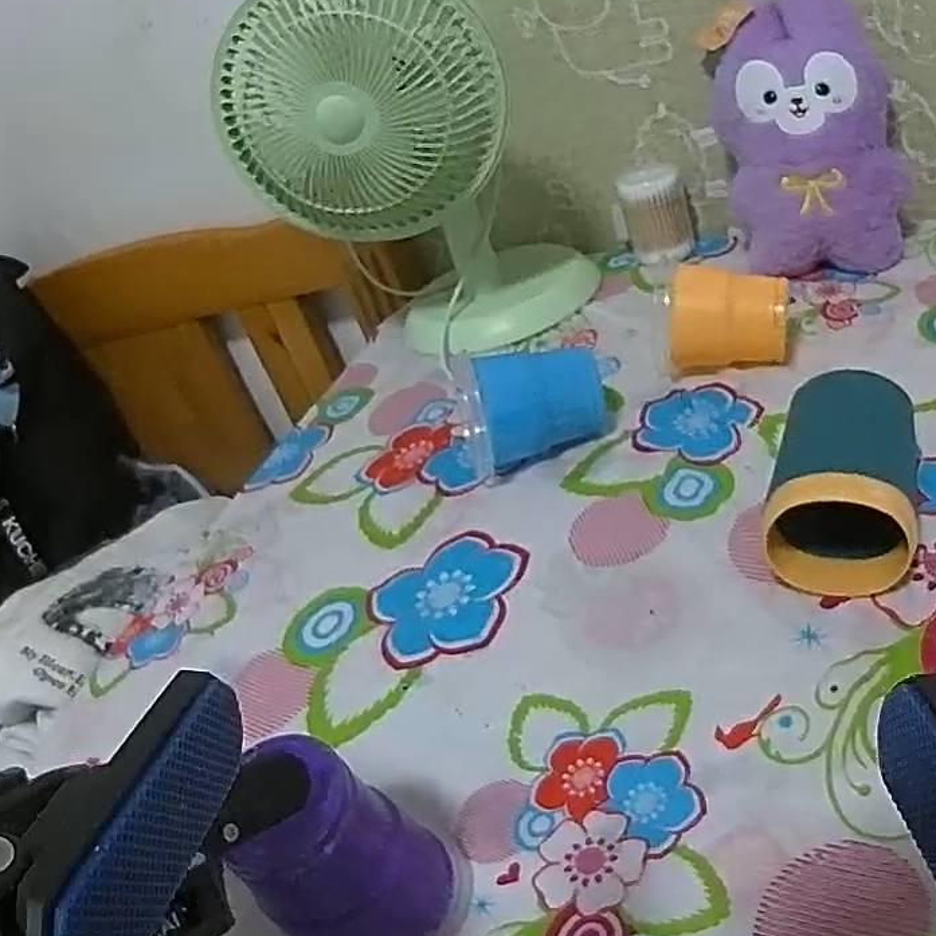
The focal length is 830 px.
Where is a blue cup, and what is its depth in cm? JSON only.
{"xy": [531, 402], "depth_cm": 46.7}
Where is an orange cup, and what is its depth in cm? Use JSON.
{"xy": [724, 317], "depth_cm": 49.0}
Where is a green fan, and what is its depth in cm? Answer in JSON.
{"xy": [359, 74], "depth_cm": 49.6}
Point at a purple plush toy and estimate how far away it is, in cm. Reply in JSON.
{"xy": [799, 87], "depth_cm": 54.6}
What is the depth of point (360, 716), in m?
0.364
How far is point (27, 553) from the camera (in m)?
0.879
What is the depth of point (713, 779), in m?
0.289
